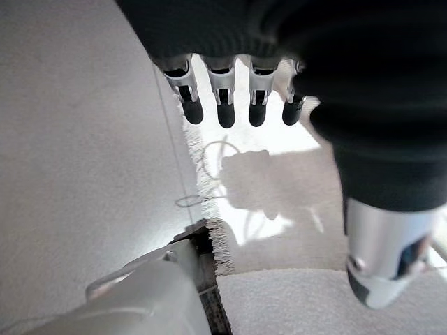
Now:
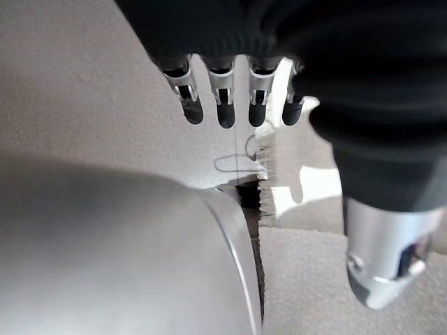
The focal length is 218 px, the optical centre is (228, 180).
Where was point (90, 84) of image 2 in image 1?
[7, 155]
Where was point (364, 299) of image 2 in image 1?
on the gripper
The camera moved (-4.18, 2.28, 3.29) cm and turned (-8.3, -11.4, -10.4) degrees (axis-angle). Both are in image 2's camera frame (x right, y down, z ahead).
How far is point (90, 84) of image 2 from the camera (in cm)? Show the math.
Same point in image 1: (7, 155)
Lens distortion: small
With the camera's turn undone = (7, 155) rotated by (8.3, 11.4, 10.4) degrees = (84, 97)
Parallax in y = 97 - 84 = 13 px
Pixels from centre = 97 - 180 = -83 px
Depth = (focal length × move down - pixels from centre × move ahead) / parallax = (218 × 2.28 - (-83) × 3.29) / 13 = (497.04 - (-273.07)) / 13 = 770.11 / 13 = 59.2 cm
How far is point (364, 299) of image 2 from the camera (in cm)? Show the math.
Same point in image 1: it moves with the camera, so can't triangulate
Estimated depth ≈ 12.8 cm
